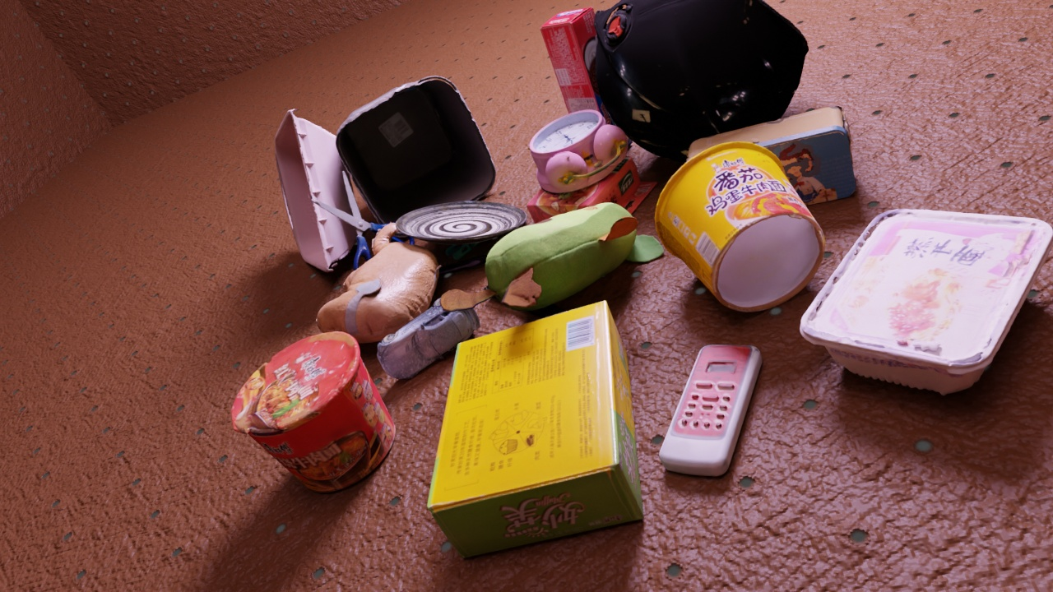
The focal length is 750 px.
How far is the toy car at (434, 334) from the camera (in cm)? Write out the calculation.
Opposite edges: (385, 373), (474, 309)
True span: about 12.2 cm
Apparent span = sqrt((474 - 385)^2 + (373 - 309)^2) = 110 px
Depth = focal length * true span / apparent span = 750 * 12.2 / 110 = 83.2 cm
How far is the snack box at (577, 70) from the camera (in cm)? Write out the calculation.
Opposite edges: (568, 10), (581, 110)
True span: about 14.0 cm
Apparent span = sqrt((581 - 568)^2 + (110 - 10)^2) = 101 px
Depth = focal length * true span / apparent span = 750 * 14.0 / 101 = 104.0 cm
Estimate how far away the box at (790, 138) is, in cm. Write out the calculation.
Opposite edges: (688, 159), (846, 124)
True span: about 17.6 cm
Apparent span = sqrt((846 - 688)^2 + (159 - 124)^2) = 162 px
Depth = focal length * true span / apparent span = 750 * 17.6 / 162 = 81.5 cm
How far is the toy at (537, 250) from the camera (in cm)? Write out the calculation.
Opposite edges: (441, 305), (636, 219)
True span: about 22.7 cm
Apparent span = sqrt((636 - 441)^2 + (305 - 219)^2) = 213 px
Depth = focal length * true span / apparent span = 750 * 22.7 / 213 = 79.9 cm
